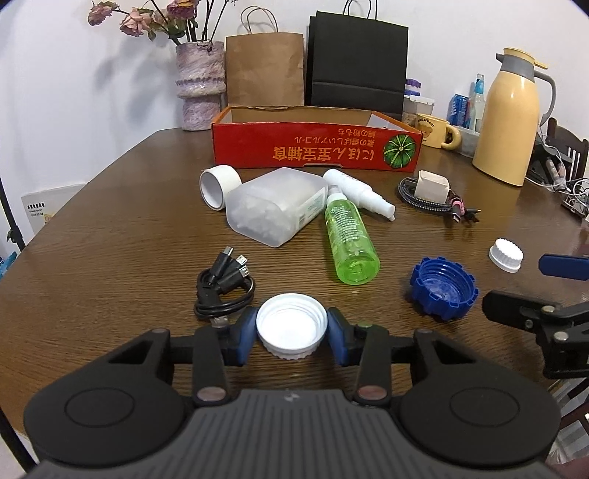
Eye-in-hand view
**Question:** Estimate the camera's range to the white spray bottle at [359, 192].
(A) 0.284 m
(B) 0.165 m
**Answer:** (A) 0.284 m

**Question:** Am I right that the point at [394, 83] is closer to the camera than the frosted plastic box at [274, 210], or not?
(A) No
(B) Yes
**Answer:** (A) No

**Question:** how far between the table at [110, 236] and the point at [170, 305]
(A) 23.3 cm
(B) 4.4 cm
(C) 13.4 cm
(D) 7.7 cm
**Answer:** (C) 13.4 cm

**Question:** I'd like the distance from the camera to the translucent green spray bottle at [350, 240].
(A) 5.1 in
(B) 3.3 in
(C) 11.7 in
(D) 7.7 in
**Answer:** (D) 7.7 in

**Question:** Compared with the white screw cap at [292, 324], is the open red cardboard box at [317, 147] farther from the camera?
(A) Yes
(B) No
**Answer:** (A) Yes

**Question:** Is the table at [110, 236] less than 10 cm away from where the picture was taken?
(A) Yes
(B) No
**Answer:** (B) No

